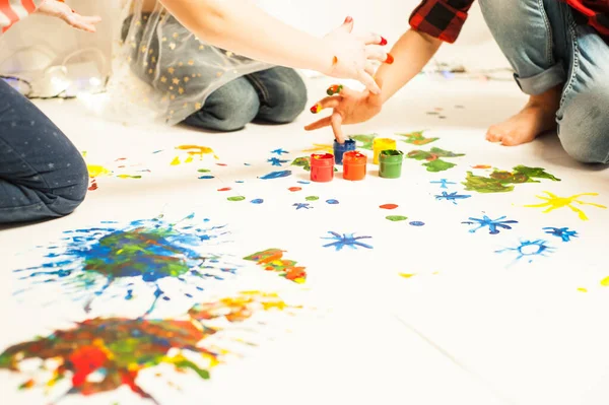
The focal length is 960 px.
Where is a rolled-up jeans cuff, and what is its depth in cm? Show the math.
Pixel: (542, 80)
Edges: (520, 87), (565, 73)
Size in pixels = √((565 - 520)² + (87 - 73)²) = 47 px
True size ≈ 8.1 cm
Depth = focal length × true size / size in pixels = 960 × 8.1 / 47 = 165.4 cm
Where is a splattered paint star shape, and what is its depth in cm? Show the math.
Pixel: (564, 202)
Edges: (525, 205), (606, 207)
Size in pixels = √((606 - 525)² + (207 - 205)²) = 81 px
True size ≈ 11.5 cm
Depth = focal length × true size / size in pixels = 960 × 11.5 / 81 = 136.3 cm
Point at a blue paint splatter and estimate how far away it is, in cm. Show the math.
Pixel: (131, 261)
Edges: (19, 277), (222, 241)
Size in pixels = √((222 - 19)² + (277 - 241)²) = 206 px
True size ≈ 25.9 cm
Depth = focal length × true size / size in pixels = 960 × 25.9 / 206 = 120.7 cm
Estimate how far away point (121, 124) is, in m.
1.784
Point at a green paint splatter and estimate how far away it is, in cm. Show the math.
Pixel: (505, 179)
Edges: (464, 185), (559, 179)
Size in pixels = √((559 - 464)² + (185 - 179)²) = 95 px
True size ≈ 14.5 cm
Depth = focal length × true size / size in pixels = 960 × 14.5 / 95 = 146.5 cm
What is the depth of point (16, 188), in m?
1.283
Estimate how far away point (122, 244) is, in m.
1.239
